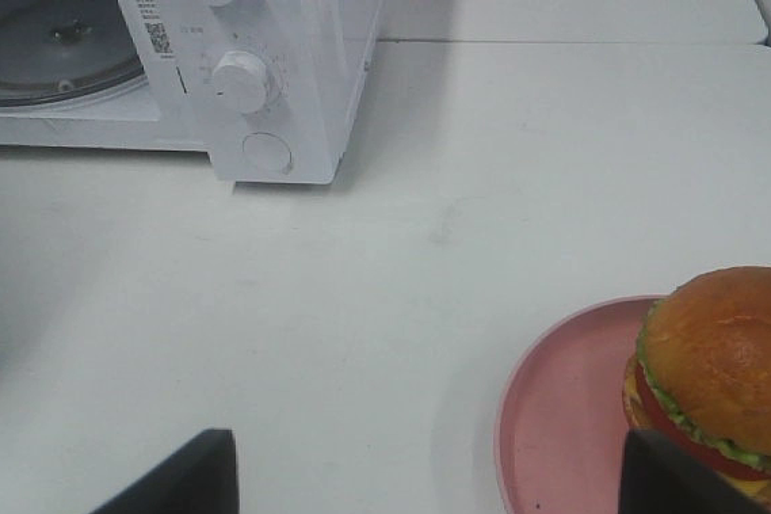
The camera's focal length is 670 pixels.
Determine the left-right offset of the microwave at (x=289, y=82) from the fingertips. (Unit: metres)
left by 0.088m
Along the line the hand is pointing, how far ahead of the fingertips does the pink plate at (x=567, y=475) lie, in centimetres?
21.4cm
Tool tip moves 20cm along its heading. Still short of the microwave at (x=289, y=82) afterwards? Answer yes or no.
yes
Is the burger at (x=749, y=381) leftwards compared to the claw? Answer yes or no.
no
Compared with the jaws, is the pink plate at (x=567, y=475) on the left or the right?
right
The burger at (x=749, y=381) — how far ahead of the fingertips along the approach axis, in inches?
6.7in
